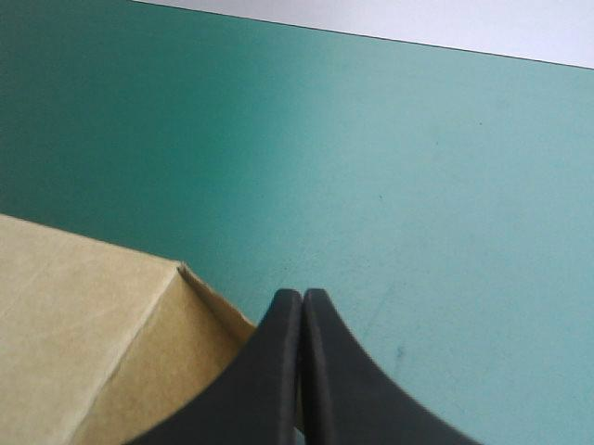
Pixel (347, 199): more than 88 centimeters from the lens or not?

no

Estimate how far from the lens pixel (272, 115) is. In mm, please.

506 millimeters

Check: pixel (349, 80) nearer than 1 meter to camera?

yes

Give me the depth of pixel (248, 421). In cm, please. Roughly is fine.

6 centimeters

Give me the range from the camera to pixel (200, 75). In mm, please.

540 millimeters

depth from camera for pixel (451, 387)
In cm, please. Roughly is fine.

36 centimeters

